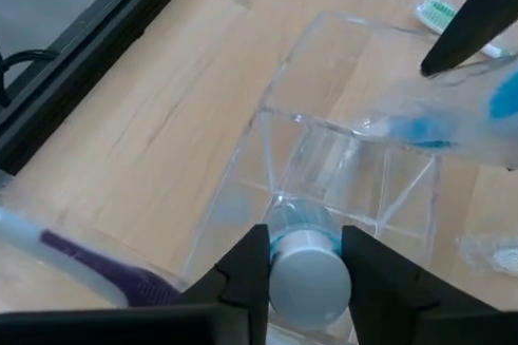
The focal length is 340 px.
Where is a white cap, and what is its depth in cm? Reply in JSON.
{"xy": [310, 284], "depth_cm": 8.5}
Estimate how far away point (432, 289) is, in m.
0.066
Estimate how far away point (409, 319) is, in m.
0.061
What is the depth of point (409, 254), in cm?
16.5
